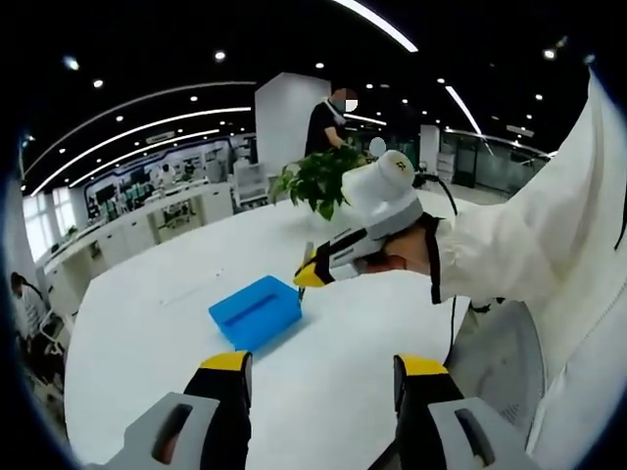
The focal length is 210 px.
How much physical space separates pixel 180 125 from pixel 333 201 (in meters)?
5.33

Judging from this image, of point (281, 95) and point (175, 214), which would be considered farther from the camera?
point (175, 214)

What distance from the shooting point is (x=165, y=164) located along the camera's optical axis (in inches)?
136.05

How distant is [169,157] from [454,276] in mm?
5638

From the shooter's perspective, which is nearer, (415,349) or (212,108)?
(415,349)

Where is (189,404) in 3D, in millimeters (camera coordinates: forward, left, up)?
(45, 47, -52)

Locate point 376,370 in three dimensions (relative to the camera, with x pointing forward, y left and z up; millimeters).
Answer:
(297, -85, -193)

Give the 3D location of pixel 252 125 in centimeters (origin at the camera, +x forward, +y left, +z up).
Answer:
(440.0, 189.7, 332.6)

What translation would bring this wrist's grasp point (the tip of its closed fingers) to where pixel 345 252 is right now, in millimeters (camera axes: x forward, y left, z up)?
(118, -19, 60)

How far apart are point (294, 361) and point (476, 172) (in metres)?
5.63

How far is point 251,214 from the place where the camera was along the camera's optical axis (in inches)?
41.79

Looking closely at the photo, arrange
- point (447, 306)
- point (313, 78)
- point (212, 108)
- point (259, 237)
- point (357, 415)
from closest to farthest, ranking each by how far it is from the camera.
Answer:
point (357, 415) → point (447, 306) → point (259, 237) → point (313, 78) → point (212, 108)

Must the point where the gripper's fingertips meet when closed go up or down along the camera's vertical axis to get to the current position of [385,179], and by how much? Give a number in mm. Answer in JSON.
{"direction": "up", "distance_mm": 123}

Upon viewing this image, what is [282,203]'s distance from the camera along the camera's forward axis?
1232 millimetres

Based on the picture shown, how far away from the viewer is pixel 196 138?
12.440ft

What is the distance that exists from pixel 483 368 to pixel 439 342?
11.6cm

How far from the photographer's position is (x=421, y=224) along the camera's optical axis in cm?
21.6

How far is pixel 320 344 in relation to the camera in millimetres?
354

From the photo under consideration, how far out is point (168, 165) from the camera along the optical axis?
3438 mm

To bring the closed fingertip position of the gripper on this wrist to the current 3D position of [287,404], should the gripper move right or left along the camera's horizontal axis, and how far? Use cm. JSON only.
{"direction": "left", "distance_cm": 6.0}

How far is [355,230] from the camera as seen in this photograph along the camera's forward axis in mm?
255

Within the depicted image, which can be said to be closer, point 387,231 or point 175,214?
point 387,231

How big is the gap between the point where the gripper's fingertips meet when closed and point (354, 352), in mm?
250

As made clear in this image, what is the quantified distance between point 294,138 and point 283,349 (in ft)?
9.90

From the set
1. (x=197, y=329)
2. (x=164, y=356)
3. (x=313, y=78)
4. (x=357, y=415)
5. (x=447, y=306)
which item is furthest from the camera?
(x=313, y=78)

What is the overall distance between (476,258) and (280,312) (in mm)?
330

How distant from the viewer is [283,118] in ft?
8.59
